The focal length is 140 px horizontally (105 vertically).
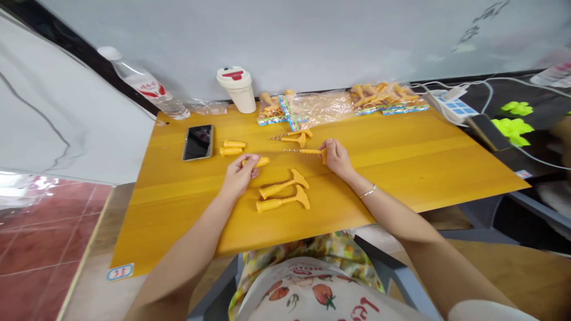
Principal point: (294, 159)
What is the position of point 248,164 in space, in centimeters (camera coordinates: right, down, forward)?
(-9.6, 1.4, 29.4)

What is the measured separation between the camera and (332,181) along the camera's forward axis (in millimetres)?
368

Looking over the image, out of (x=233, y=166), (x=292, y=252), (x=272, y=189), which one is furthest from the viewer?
(x=292, y=252)

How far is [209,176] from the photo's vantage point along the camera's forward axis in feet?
1.177

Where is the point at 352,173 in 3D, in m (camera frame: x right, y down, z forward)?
(0.128, 0.040, 0.309)

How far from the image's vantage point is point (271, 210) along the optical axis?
0.317m

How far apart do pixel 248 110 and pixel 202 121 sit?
0.166 m

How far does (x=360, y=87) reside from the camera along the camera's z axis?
20.68 inches

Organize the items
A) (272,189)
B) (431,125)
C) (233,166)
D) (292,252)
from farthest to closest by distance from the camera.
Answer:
(431,125) → (292,252) → (272,189) → (233,166)

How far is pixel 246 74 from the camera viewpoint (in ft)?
1.226

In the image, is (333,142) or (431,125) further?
(431,125)

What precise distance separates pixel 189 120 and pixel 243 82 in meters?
0.260

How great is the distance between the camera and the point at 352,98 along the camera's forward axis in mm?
533

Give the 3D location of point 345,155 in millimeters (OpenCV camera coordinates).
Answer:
(113, -11, 309)

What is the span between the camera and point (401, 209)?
28.6 cm

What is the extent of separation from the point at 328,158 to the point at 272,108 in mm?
295

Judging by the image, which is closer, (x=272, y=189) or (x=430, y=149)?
(x=272, y=189)

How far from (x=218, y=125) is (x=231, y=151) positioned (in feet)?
0.586

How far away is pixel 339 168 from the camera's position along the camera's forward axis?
0.998ft

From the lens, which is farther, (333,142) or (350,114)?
(350,114)

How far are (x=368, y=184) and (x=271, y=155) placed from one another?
264 millimetres

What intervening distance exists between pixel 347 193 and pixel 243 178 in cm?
25.4

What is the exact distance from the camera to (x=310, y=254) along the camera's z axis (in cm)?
42.4
